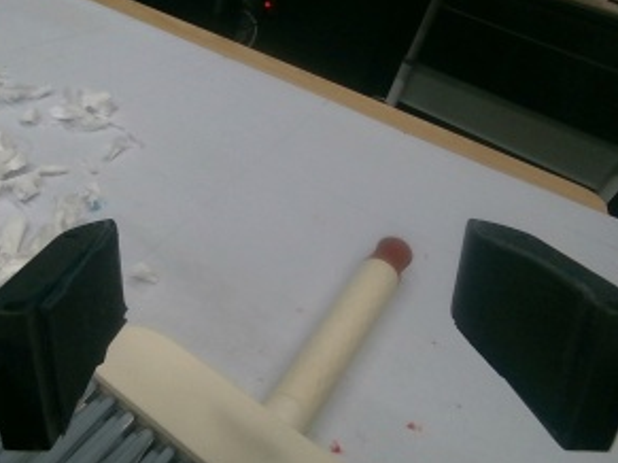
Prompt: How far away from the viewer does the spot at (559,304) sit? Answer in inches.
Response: Close to 3.1 in.

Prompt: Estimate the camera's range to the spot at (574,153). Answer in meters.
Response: About 1.579 m.

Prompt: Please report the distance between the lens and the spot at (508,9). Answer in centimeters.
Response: 145.0 cm from the camera.

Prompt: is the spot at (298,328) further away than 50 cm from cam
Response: No

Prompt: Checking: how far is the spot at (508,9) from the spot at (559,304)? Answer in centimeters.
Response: My estimate is 162.2 cm.

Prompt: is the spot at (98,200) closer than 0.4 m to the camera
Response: Yes

